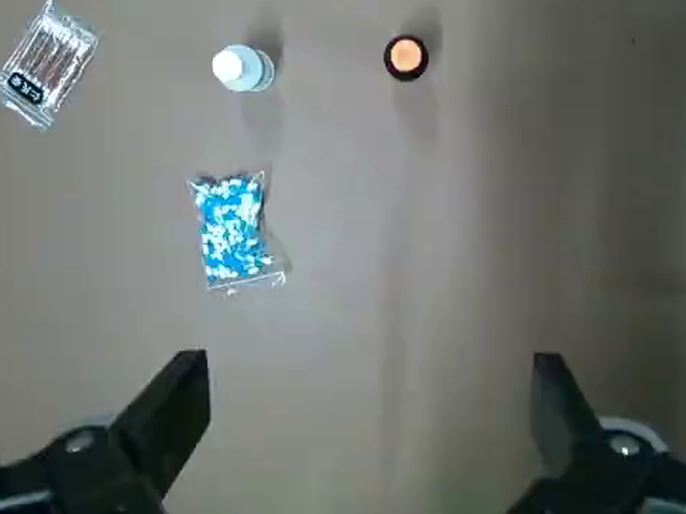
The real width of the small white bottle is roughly 46 mm.
